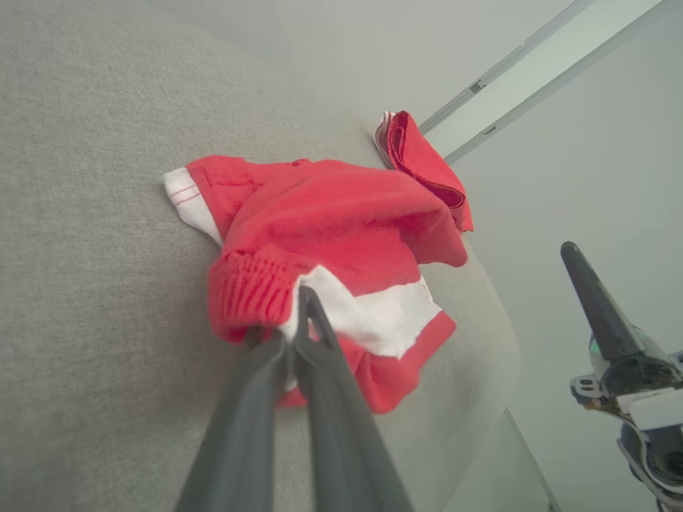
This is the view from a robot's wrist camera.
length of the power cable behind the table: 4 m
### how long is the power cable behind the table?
the power cable is 4 m long.

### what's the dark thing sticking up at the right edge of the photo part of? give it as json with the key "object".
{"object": "another robot arm or gripper"}

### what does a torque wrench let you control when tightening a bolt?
how much torque is applied

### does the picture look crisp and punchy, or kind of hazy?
kind of hazy

### What's the spatial distance between the garment at pixel x=332, y=235 and the spot at pixel x=603, y=395? (Unit: m)
Approx. 0.225 m.

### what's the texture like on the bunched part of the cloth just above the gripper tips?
it's gathered into small ridges, like an elastic waistband.

